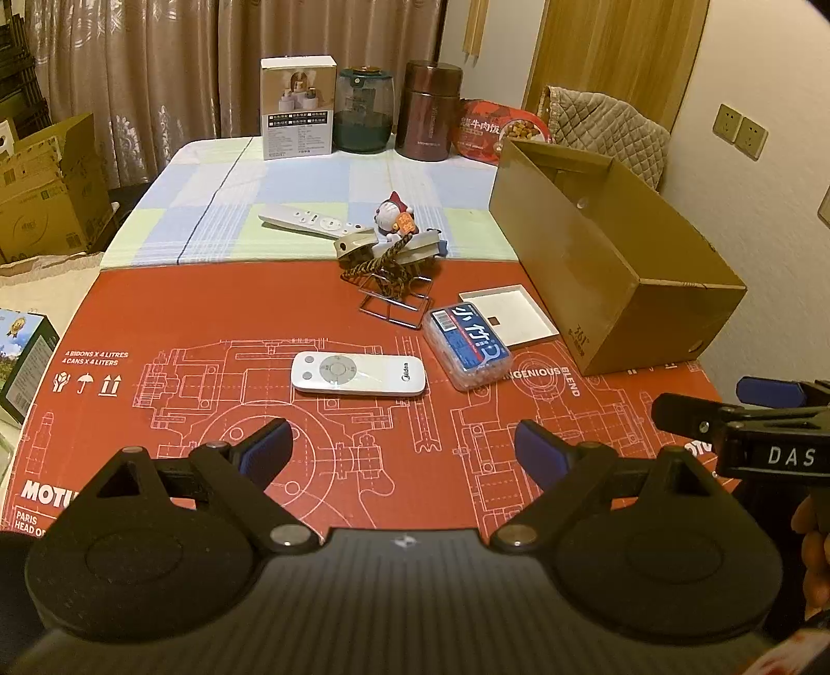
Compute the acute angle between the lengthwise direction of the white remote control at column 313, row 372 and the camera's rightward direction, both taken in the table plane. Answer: about 3°
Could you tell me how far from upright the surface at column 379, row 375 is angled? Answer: about 89°
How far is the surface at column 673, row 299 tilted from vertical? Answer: about 0°
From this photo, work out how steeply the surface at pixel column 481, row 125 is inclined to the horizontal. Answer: about 75°
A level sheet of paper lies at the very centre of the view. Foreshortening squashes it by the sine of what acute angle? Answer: about 47°
